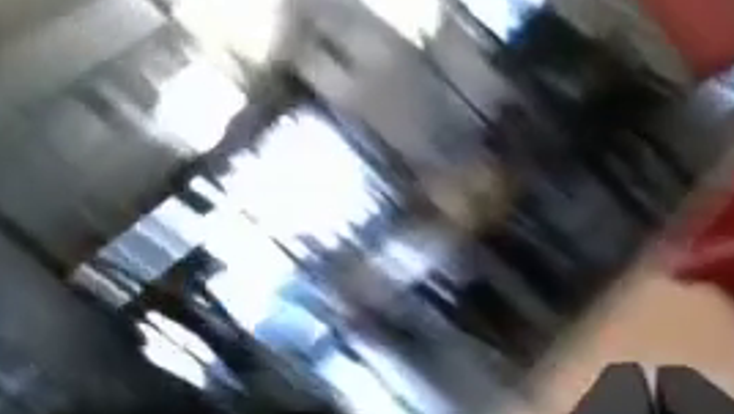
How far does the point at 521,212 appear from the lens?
4.477 meters

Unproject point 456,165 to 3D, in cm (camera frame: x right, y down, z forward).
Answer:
(46.8, -20.9, 455.9)

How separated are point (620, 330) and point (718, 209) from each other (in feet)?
2.183

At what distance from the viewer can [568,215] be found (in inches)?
174.59

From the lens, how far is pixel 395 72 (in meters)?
4.601

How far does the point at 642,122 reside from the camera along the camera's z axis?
4.368 meters

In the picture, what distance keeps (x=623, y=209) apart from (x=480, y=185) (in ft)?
2.422

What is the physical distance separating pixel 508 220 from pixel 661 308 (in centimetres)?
333.8

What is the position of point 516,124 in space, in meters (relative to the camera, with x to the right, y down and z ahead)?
(0.772, -0.422, 4.524)

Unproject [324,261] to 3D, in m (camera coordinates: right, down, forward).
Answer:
(-0.187, 0.276, 4.557)

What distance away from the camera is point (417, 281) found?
4.509 meters

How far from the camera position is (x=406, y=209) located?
456.2 cm

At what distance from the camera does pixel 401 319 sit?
450.6 cm

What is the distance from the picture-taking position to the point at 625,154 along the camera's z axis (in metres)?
4.398

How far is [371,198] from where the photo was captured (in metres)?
4.582
